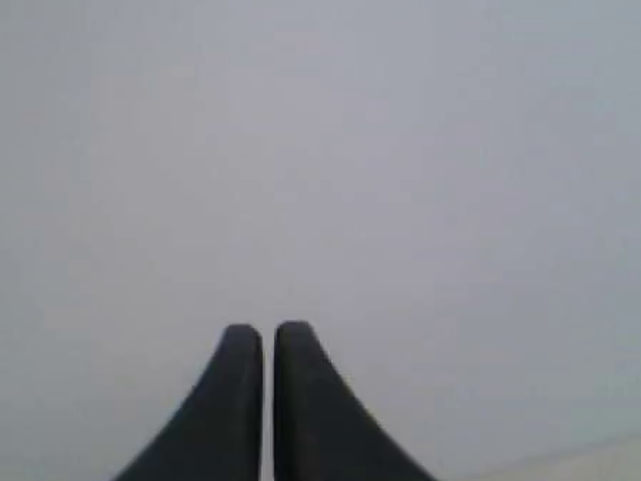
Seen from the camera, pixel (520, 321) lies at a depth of 70.0 cm.
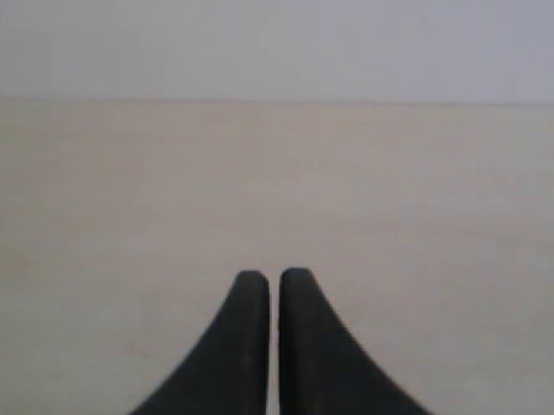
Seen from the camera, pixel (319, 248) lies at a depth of 46.6 cm.
